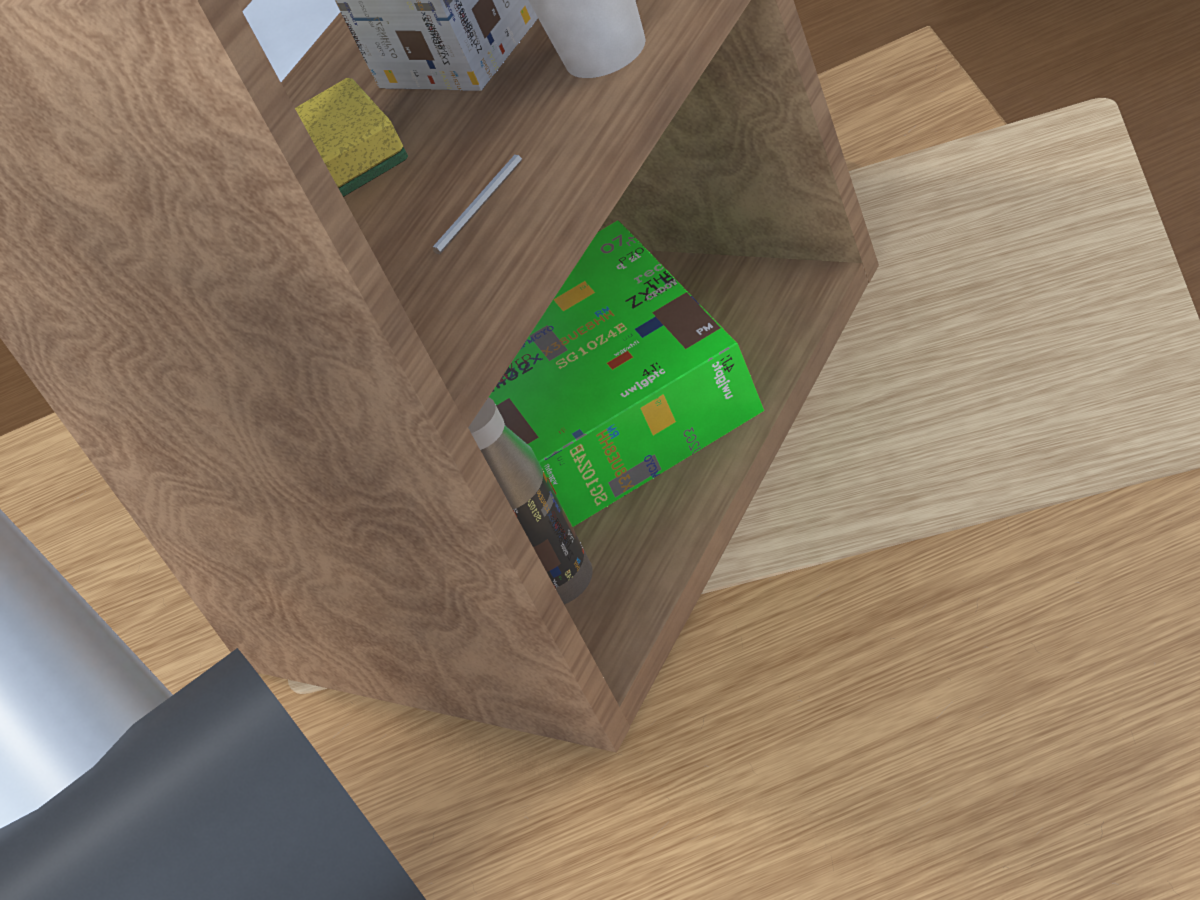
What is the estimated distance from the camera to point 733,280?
129.8cm

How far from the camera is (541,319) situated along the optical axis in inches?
48.86

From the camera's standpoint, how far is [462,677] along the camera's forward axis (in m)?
1.091

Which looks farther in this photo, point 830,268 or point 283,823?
point 830,268

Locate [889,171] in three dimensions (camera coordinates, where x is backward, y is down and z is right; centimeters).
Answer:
(-135.2, -19.0, 19.8)

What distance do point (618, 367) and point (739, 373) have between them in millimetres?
72

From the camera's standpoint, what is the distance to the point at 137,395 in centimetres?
101.6

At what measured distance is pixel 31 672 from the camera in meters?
0.578

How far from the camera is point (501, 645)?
1041 millimetres

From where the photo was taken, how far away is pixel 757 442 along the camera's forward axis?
1.182m

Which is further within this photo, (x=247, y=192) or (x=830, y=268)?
(x=830, y=268)

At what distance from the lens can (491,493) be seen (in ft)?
3.120

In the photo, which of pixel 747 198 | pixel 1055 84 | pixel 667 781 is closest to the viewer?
pixel 667 781

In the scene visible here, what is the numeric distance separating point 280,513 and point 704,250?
40.6cm

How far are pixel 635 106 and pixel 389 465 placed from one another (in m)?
0.241

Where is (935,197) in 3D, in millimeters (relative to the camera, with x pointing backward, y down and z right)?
(-1315, -168, 223)

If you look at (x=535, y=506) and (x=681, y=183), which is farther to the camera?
(x=681, y=183)

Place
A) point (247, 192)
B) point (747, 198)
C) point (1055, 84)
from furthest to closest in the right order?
point (1055, 84) > point (747, 198) > point (247, 192)

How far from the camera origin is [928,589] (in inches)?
42.61

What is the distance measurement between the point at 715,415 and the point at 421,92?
25.7 centimetres

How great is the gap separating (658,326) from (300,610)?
0.274m

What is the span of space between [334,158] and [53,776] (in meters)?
0.566

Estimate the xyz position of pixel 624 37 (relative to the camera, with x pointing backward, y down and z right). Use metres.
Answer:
(-1.064, -0.222, 0.013)
